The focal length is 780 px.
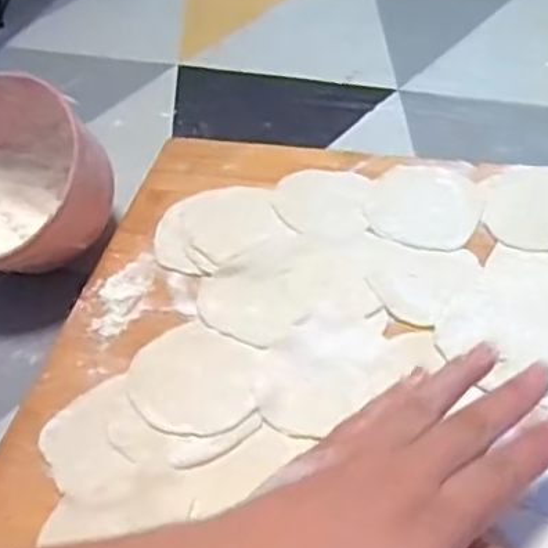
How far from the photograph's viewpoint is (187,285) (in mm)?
453

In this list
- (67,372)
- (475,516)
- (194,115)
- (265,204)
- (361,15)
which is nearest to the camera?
(475,516)

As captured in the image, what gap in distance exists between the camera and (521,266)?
423mm

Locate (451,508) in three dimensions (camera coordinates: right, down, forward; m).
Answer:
(0.066, 0.087, 0.287)

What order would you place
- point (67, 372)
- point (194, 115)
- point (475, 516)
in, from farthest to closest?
1. point (194, 115)
2. point (67, 372)
3. point (475, 516)

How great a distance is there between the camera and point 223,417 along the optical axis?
38.4 centimetres

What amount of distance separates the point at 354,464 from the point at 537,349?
13.4 cm

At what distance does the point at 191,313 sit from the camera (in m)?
0.437

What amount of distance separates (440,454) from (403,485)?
2.2cm

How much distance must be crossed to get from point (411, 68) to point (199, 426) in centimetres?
34.5

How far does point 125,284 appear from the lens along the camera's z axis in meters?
0.461

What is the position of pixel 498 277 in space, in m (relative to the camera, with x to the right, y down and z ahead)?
(0.124, 0.002, 0.420)

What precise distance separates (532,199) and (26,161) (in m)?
0.319

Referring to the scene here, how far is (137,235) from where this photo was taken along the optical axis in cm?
48.6

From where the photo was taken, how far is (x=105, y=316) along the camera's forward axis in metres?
0.447

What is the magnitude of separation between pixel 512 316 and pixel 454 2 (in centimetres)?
36.7

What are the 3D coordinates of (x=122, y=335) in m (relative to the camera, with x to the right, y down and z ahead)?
(-0.084, 0.034, 0.438)

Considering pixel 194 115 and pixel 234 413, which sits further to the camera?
pixel 194 115

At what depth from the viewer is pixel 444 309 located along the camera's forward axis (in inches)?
16.17

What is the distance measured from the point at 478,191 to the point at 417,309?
99 millimetres

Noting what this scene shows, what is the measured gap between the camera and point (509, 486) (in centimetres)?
29.6

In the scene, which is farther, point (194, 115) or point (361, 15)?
point (361, 15)
